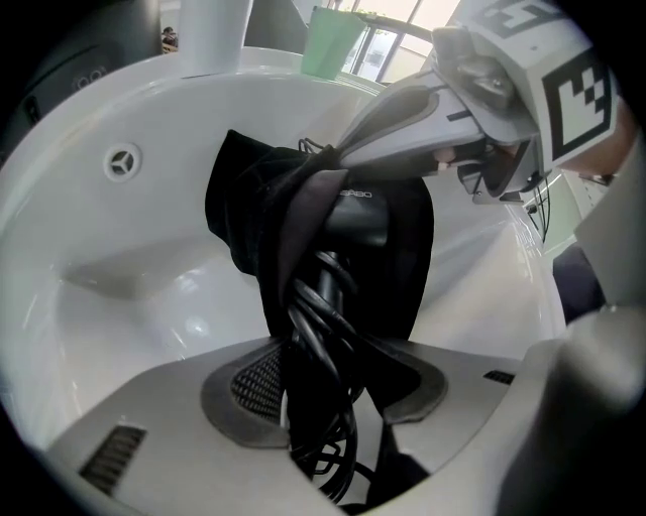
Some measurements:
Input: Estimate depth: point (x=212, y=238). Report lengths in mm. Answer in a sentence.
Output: Point (x=212, y=238) lies at roughly 146 mm from the camera.
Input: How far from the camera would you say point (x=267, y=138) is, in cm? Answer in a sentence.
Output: Point (x=267, y=138) is at a depth of 12.7 cm.
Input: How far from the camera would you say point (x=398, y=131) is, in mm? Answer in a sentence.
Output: Seen from the camera, point (x=398, y=131) lies at a depth of 69 mm.
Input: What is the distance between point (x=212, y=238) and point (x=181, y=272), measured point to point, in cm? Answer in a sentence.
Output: A straight line from point (x=212, y=238) to point (x=181, y=272) would be 5.0 cm long.
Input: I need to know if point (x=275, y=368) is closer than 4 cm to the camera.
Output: Nope
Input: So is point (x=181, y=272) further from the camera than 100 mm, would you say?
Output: Yep
